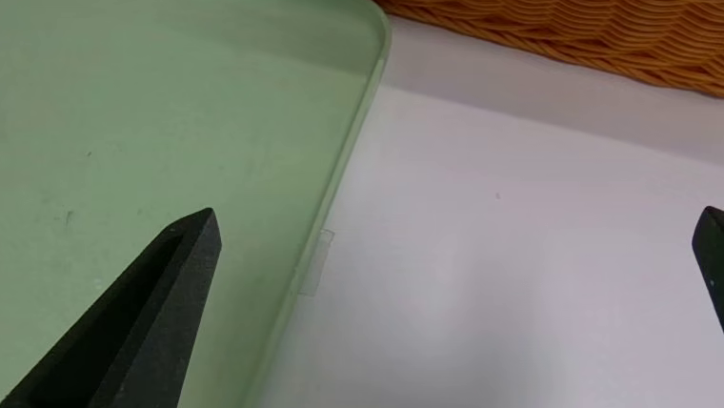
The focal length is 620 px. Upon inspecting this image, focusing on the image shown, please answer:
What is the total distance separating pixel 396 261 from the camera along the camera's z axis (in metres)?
0.258

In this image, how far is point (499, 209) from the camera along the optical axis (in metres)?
0.270

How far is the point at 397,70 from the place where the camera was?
0.315 meters

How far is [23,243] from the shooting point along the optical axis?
10.54 inches

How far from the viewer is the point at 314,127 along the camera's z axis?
29.6cm

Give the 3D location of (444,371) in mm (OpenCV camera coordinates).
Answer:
(32, 64, 232)

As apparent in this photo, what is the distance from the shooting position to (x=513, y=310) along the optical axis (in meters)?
0.245

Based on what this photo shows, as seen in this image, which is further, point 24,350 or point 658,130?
point 658,130

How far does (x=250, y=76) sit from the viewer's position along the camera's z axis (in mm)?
314

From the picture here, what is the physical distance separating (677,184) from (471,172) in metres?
0.095

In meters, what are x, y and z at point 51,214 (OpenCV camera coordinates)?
(-0.133, 0.005, 0.275)

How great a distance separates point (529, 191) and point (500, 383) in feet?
0.295

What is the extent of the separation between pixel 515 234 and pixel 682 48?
11.2 cm

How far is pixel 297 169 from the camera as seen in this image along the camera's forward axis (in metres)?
0.283

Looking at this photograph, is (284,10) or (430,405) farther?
(284,10)

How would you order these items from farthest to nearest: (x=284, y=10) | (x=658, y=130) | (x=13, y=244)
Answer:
1. (x=284, y=10)
2. (x=658, y=130)
3. (x=13, y=244)

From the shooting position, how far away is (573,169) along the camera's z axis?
280mm

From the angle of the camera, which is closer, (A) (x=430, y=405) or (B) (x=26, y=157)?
(A) (x=430, y=405)

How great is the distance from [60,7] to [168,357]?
0.306m

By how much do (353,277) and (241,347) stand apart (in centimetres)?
5.2

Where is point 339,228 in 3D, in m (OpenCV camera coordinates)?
(-0.009, 0.011, 0.268)

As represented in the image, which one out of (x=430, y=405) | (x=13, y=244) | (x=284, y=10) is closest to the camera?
(x=430, y=405)

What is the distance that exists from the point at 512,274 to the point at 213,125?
0.504 ft
